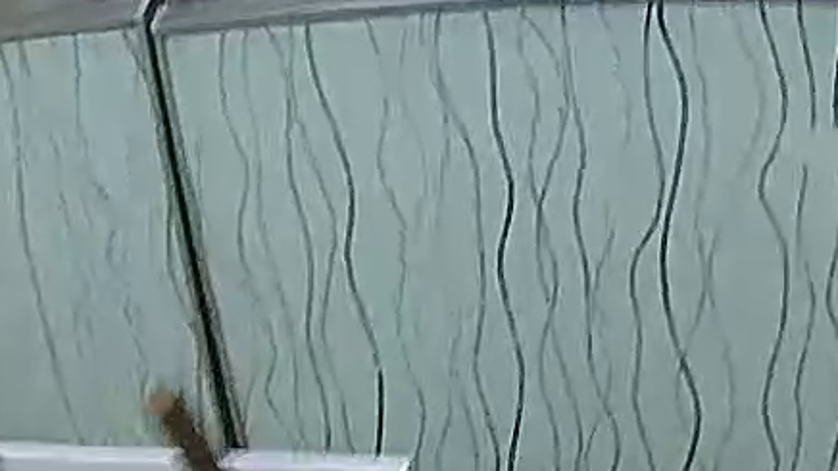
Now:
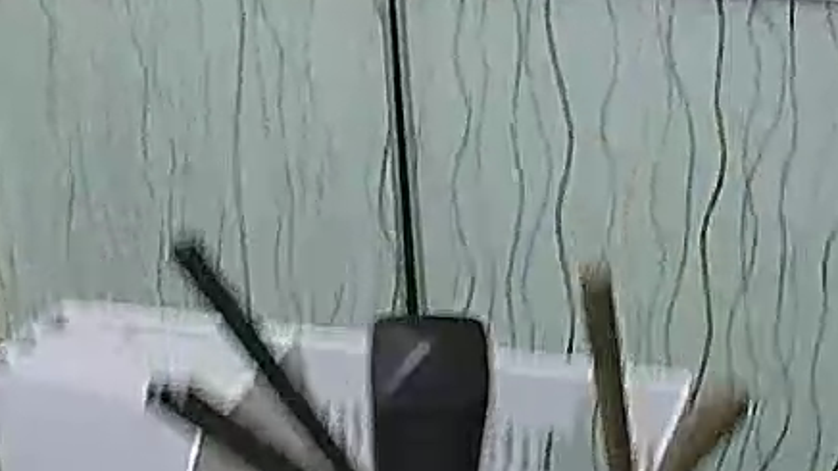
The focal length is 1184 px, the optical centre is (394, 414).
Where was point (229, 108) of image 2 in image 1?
[13, 186]
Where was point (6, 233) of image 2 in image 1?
out of view
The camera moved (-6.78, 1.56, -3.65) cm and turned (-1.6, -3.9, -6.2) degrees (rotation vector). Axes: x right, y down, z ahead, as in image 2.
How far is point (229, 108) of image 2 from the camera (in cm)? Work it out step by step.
Same point in image 1: (13, 186)
Lens distortion: too large to triangulate
Estimated depth: about 78.3 cm
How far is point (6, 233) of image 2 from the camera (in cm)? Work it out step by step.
Same point in image 1: out of view, so can't triangulate
Estimated depth: about 96.8 cm
